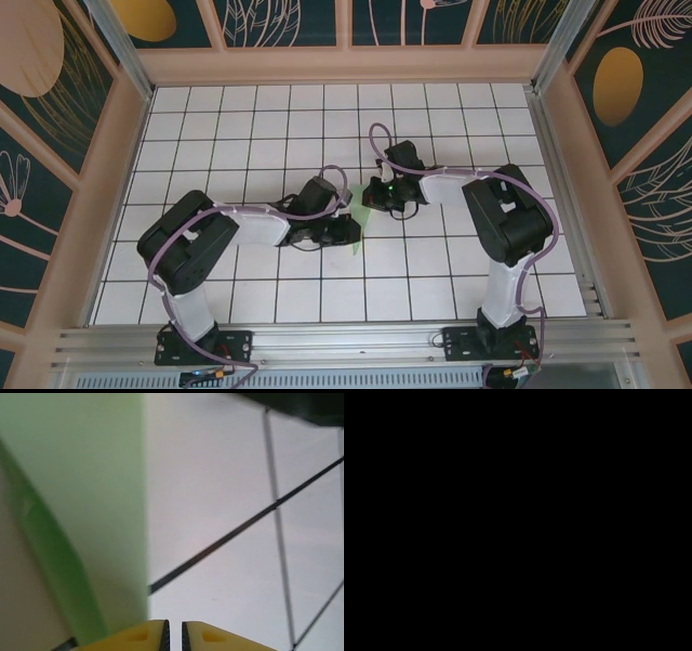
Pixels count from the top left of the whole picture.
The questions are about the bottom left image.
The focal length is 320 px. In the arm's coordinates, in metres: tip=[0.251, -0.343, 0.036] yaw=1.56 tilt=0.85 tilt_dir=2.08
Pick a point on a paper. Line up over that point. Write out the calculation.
Paper: at (77, 429)
Where the gripper would land: (124, 612)
Error right in the picture: about -0.018 m
Error up in the picture: about 0.061 m
Picture right, in the arm's axes = (cos(yaw), sin(yaw)) = (cos(1.56), sin(1.56)) = (0.011, 1.000)
Picture up, in the arm's axes = (-sin(yaw), cos(yaw)) = (-1.000, 0.011)
Move = error right * picture right + error up * picture up = -0.018 * (0.011, 1.000) + 0.061 * (-1.000, 0.011) = (-0.061, -0.017) m
Target = tip + move = (0.251, -0.343) + (-0.061, -0.017) = (0.190, -0.360) m
Length of the move = sqrt((-0.061)^2 + (-0.017)^2) = 0.063 m
Lined up already (within 0.02 m)? 0.063 >= 0.02, so no
